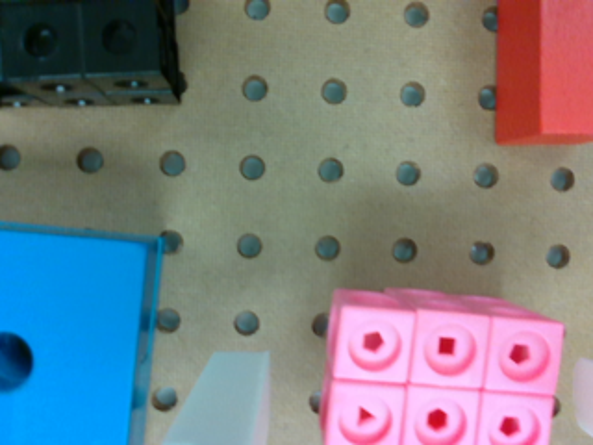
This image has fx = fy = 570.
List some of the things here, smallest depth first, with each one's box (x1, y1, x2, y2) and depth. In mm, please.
- black block: [0, 0, 185, 106], 141 mm
- pink block: [322, 380, 406, 445], 150 mm
- pink block: [328, 289, 415, 384], 152 mm
- pink block: [387, 289, 489, 388], 152 mm
- blue block: [0, 224, 163, 445], 152 mm
- pink block: [402, 386, 480, 445], 153 mm
- pink block: [473, 297, 565, 395], 153 mm
- pink block: [476, 391, 554, 445], 156 mm
- red block: [497, 0, 593, 145], 157 mm

